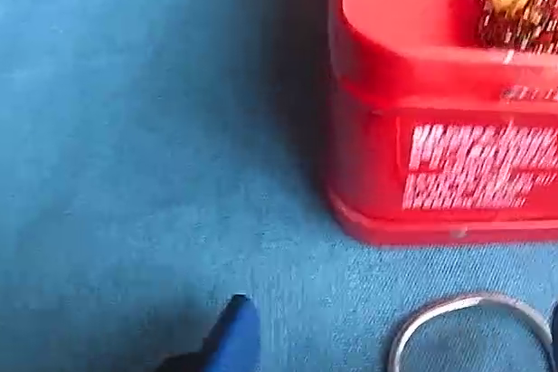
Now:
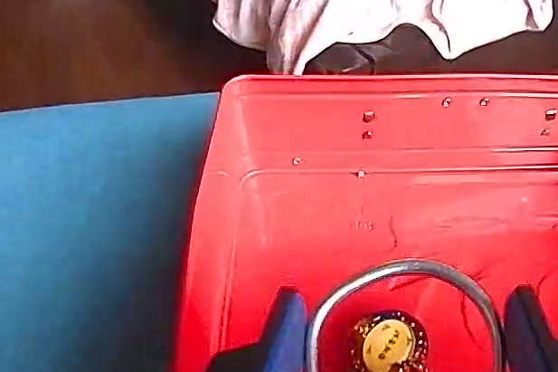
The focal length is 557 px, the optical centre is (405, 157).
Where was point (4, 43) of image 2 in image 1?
out of view
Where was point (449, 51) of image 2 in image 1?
out of view
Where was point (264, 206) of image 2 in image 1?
out of view
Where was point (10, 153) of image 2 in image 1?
out of view
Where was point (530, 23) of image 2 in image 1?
out of view
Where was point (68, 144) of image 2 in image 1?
out of view
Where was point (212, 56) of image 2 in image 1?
out of view
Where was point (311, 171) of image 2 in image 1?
out of view
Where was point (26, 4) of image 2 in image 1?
out of view
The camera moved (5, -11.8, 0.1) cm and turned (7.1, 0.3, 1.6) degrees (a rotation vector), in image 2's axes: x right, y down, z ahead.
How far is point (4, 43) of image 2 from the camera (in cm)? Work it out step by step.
Match in image 1: out of view, so can't triangulate
Estimated depth ≈ 131.3 cm
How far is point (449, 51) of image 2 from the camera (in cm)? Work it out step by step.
Match in image 1: out of view, so can't triangulate
Estimated depth ≈ 92.5 cm
